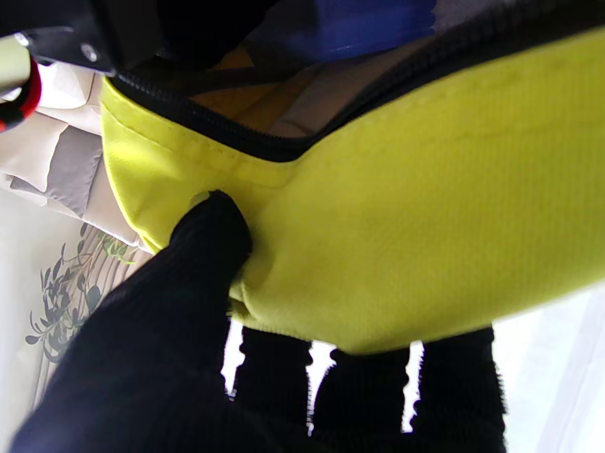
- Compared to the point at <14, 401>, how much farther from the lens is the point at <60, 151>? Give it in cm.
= 17.9
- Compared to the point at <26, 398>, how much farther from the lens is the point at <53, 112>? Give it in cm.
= 18.5
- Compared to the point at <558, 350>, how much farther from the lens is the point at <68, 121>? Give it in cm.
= 36.0
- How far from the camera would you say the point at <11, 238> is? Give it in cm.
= 76.4
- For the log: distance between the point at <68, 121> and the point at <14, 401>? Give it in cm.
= 64.3
